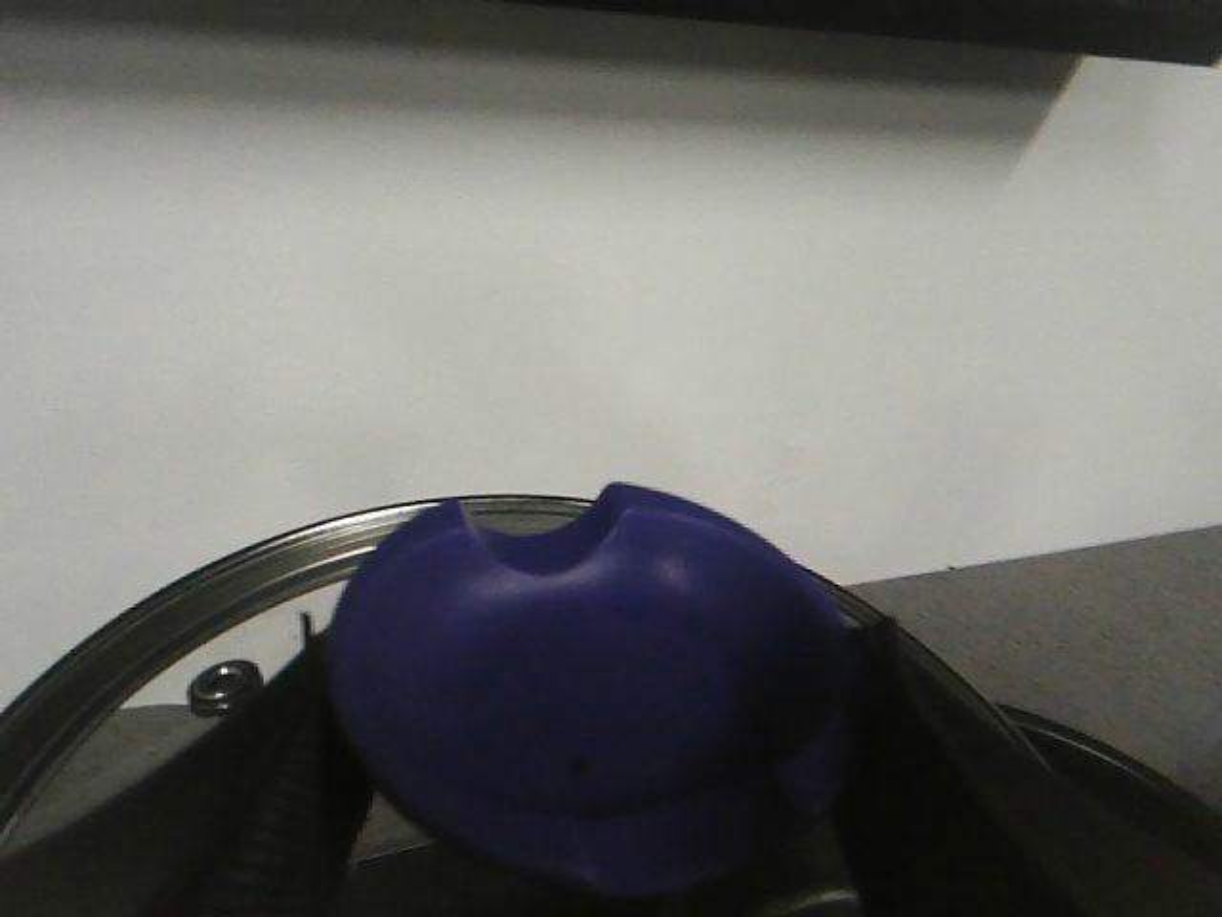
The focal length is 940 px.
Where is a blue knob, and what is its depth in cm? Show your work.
Position in the image: (604, 698)
Edge pixels: (335, 618), (846, 746)
Apparent size = sqrt((846 - 335)**2 + (746 - 618)**2) = 527 px
Real size ~ 5.8 cm
Distance from the camera = focal length * real size / apparent size = 940 * 5.8 / 527 = 10.3 cm
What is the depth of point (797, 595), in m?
0.117
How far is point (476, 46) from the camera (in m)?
0.323
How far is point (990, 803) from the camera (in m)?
0.076
